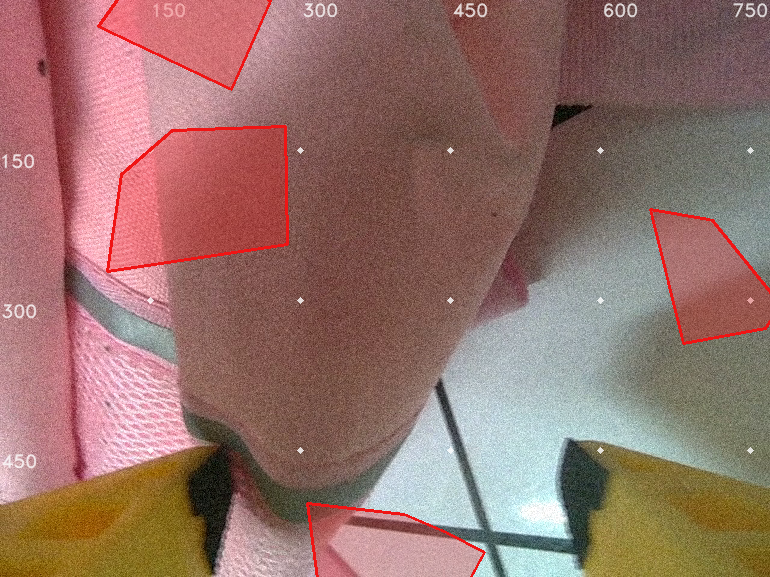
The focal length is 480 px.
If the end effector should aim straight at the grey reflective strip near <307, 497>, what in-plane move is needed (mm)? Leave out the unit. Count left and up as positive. [17, -2]
